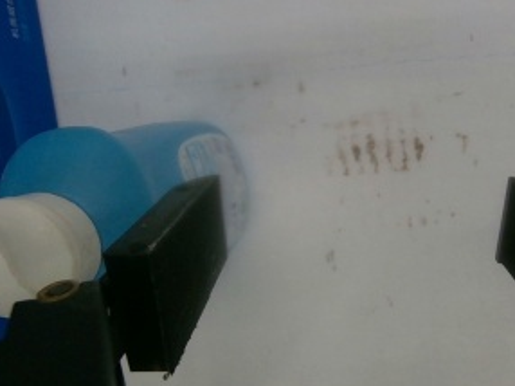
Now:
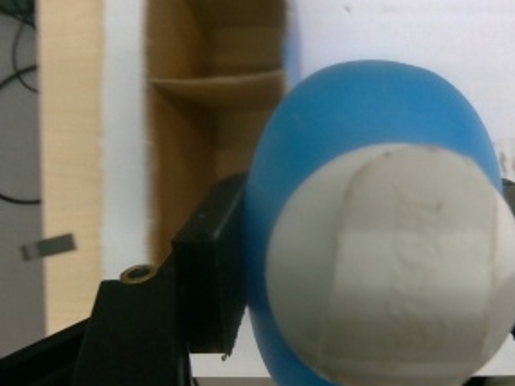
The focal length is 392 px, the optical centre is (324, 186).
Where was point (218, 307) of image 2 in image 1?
on the gripper
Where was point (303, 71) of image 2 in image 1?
[49, 28]
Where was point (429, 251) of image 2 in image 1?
moved
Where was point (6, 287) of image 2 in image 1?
out of view
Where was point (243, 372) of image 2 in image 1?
out of view
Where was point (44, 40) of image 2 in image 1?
out of view
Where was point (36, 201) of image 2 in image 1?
out of view
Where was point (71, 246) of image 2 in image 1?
out of view
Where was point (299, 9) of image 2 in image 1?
out of view
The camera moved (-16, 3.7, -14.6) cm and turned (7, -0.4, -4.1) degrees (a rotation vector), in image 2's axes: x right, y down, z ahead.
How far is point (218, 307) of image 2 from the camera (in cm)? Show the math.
Same point in image 1: it moves with the camera, so can't triangulate
Depth by eye ≈ 7.5 cm
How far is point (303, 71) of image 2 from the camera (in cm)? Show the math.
Same point in image 1: (49, 28)
Lens distortion: small
Without the rotation = (49, 28) rotated by (-7, 0.4, 4.1) degrees = (74, 64)
Shift in x = 74 - 303 = -229 px
Pixels from centre = 74 - 324 = -250 px
Depth = (focal length × move right - pixels from centre × move ahead) / shift = (392 × (-16) - (-250) × (-14.6)) / (-229) = (-6272 - 3650) / (-229) = -9922 / (-229) = 43.3 cm
